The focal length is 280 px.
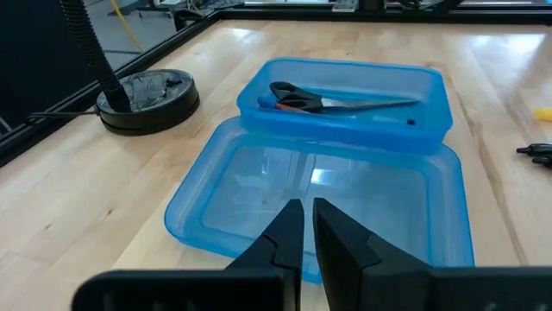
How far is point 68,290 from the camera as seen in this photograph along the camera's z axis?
0.20 metres

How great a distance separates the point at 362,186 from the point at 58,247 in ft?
0.88

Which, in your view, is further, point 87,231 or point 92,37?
point 92,37

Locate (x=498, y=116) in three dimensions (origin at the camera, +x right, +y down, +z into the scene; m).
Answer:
(0.261, -0.051, 0.327)

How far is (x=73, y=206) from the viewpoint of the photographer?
0.869ft

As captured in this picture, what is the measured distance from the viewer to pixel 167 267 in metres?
0.21

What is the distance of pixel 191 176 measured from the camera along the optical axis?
0.867 feet

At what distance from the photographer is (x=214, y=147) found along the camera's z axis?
29.7 centimetres

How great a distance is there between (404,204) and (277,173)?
0.390 ft

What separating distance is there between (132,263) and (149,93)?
227 millimetres

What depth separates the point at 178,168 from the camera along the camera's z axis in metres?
0.30

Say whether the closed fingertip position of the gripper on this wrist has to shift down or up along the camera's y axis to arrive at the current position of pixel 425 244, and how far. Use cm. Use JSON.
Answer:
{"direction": "down", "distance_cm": 4.5}

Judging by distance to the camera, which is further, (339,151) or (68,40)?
(68,40)

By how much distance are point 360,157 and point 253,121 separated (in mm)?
118

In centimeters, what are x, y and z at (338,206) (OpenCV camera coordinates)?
(5.2, 4.1, 24.3)

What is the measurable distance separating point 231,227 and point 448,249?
0.547 feet

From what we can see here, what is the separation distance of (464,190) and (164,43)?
1.814ft

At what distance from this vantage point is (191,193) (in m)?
0.25

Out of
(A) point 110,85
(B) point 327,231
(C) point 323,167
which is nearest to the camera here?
(B) point 327,231

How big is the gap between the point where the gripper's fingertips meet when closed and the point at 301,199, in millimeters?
142

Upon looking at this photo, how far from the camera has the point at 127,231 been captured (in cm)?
23.9

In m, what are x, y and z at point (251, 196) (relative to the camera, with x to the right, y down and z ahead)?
(-0.024, 0.034, 0.257)

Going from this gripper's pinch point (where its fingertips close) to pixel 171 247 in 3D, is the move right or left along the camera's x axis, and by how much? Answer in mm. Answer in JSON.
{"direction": "left", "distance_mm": 96}

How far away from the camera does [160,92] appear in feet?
1.19

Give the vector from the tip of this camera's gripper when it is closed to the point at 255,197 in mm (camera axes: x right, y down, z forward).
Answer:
(-31, 16, 147)

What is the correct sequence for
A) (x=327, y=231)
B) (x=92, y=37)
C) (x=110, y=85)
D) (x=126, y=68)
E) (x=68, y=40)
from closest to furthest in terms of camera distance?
(x=327, y=231) < (x=92, y=37) < (x=110, y=85) < (x=126, y=68) < (x=68, y=40)
